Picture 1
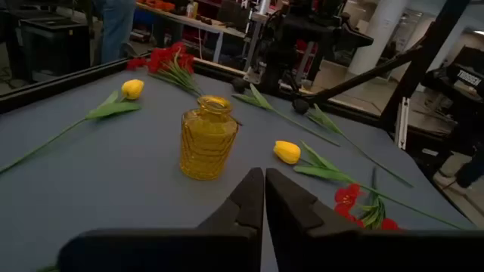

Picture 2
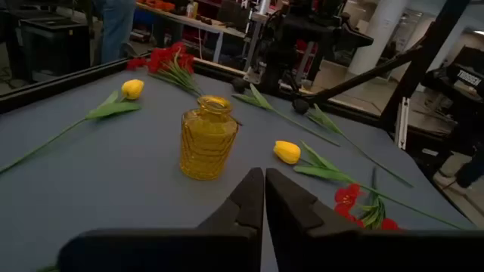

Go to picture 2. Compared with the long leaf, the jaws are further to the right in the image.
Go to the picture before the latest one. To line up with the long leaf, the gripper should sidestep left.
